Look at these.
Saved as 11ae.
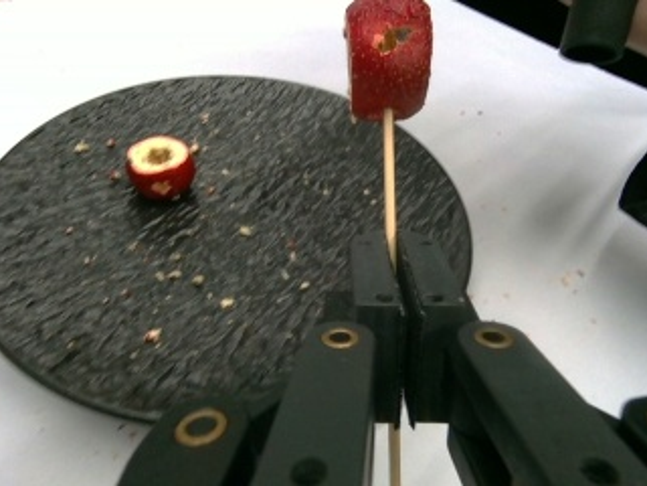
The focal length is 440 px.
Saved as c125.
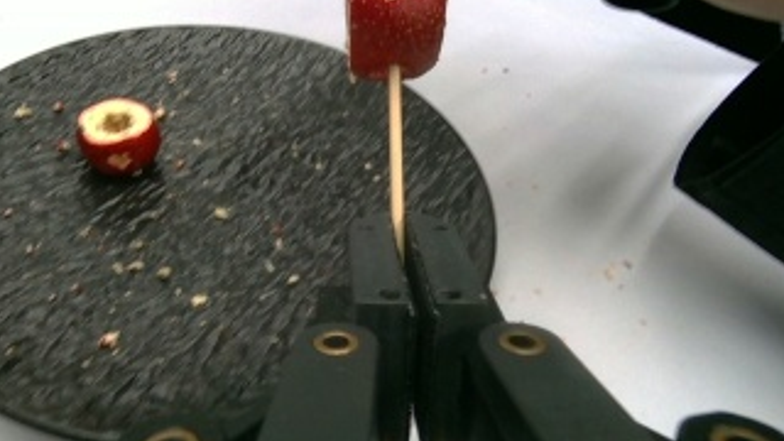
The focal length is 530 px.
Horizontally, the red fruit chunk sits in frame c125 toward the left.
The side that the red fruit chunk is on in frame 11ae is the left.
